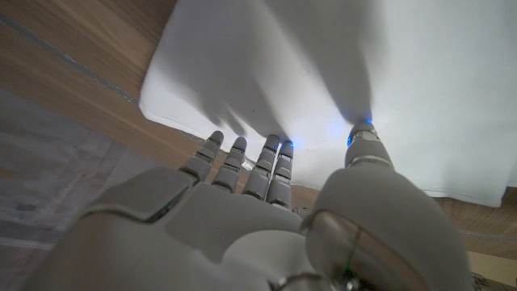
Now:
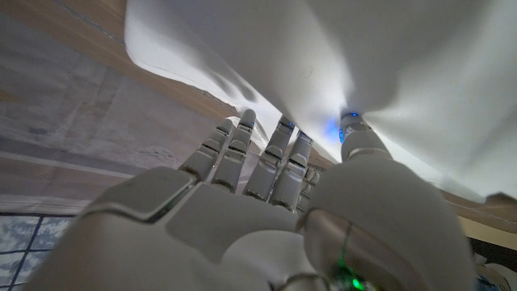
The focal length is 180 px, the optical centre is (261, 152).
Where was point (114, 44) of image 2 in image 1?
[129, 109]
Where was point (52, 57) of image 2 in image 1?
[63, 135]
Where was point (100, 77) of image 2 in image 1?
[104, 150]
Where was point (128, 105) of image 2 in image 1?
[126, 175]
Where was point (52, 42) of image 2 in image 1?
[67, 122]
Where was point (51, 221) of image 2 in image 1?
out of view
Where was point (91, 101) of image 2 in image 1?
[91, 173]
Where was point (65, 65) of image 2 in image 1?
[73, 141]
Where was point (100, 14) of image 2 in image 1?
[127, 77]
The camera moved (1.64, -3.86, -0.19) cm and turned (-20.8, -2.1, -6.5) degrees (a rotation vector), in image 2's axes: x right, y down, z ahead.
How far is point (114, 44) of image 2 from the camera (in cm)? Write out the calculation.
Same point in image 1: (129, 109)
Lens distortion: small, but non-square pixels can throw off triangulation
Depth ≈ 21.3 cm
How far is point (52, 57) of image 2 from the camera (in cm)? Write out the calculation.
Same point in image 1: (63, 135)
Lens distortion: small, but non-square pixels can throw off triangulation
Depth ≈ 32.5 cm
